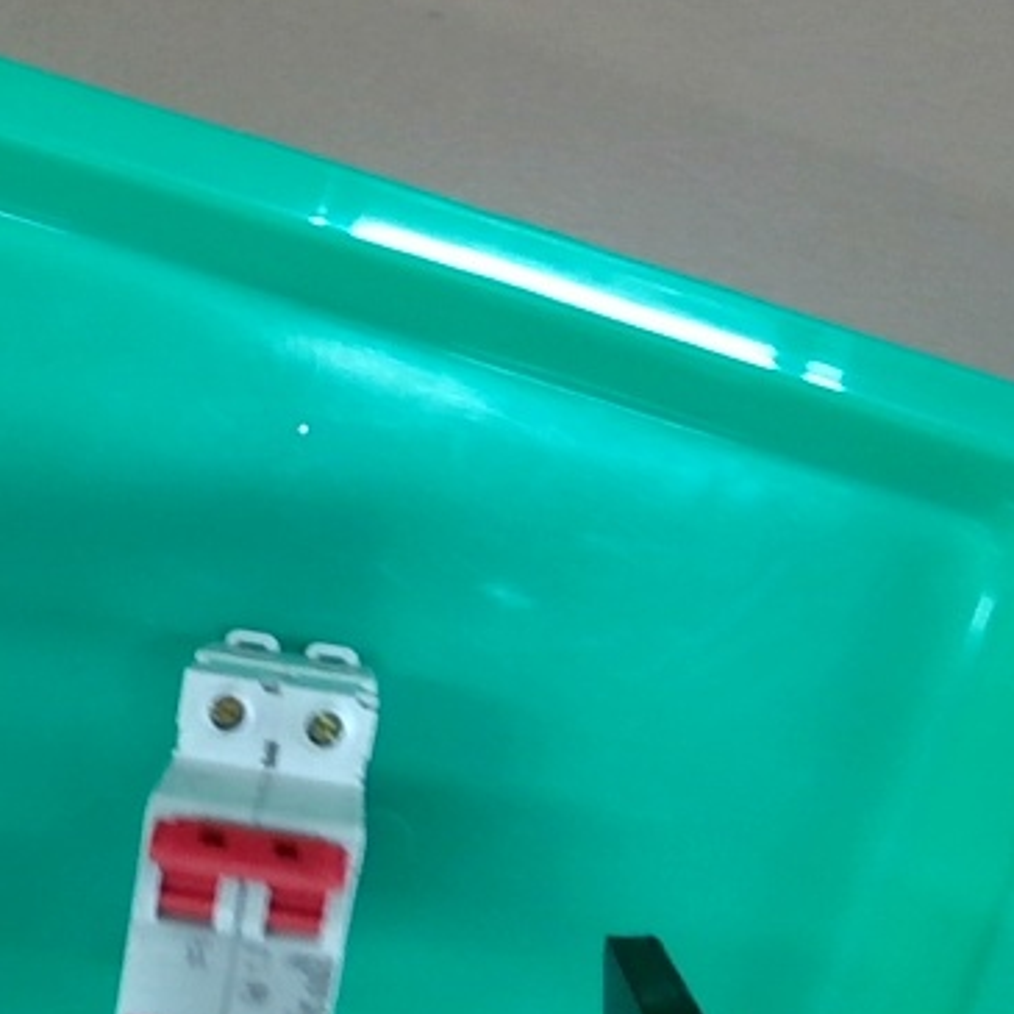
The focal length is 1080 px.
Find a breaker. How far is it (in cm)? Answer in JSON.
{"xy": [251, 854], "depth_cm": 17.0}
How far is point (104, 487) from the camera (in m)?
0.23
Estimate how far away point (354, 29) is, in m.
0.22
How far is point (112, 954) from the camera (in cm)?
24.4
